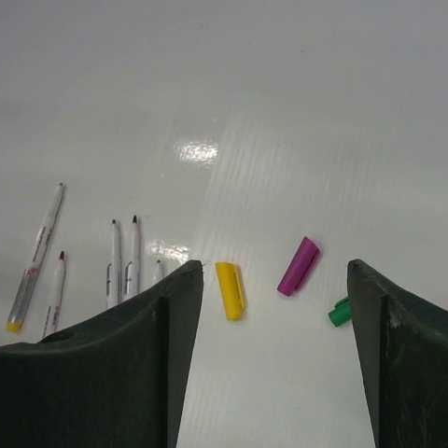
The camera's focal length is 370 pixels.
<question>Suppose the camera were aimed squarely at the yellow cap at <228, 273>. Which way, right or left, should it pan to center the green cap at <340, 315>?</question>
<answer>right</answer>
<question>For someone facing the camera, would it be right to tell them the green cap at <340, 315> is on their right compared to the yellow cap at <228, 273>?</question>
<answer>no</answer>
<question>Relative to the purple cap at <304, 259>, is the camera's pointing error a leftward one?</question>
<answer>yes</answer>
<question>Which of the image's two halves, right or left, should you print if you want the purple cap at <304, 259> out of the print?</question>
<answer>left</answer>
